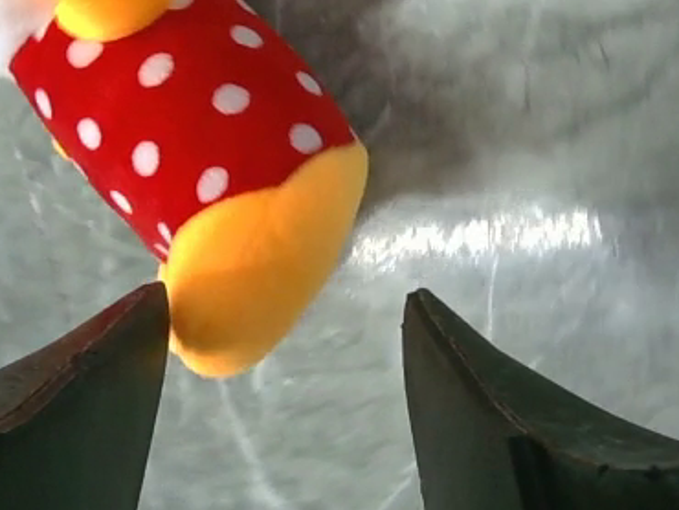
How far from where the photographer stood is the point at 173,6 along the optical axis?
164mm

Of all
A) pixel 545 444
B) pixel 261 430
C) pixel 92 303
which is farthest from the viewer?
pixel 92 303

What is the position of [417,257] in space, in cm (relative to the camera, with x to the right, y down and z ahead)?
(2.3, 0.1, 21.3)

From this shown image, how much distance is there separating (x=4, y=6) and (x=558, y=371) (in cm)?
17.0

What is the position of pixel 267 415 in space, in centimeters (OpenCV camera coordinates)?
(-2.7, 5.9, 26.8)

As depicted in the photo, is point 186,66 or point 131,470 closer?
point 131,470

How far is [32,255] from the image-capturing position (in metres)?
0.315

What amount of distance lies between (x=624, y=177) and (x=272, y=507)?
18.5cm

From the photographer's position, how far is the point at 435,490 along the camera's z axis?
113 millimetres

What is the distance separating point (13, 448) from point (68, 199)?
23.1cm

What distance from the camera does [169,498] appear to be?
31.9 cm

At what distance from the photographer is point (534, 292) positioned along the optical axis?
0.649 feet

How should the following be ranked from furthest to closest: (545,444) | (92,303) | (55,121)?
(92,303), (55,121), (545,444)

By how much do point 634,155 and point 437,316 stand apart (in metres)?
0.079

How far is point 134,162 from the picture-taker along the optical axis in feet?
0.538

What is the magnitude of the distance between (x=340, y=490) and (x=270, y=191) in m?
0.145

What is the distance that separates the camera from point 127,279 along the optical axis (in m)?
0.285

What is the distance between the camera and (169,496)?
0.318 meters

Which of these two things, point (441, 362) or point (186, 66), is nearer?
point (441, 362)

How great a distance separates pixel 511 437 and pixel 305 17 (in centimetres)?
15.8

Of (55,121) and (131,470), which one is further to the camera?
(55,121)

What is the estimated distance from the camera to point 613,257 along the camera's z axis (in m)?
0.184

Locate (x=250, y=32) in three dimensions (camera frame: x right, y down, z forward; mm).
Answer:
(-21, -53, 168)
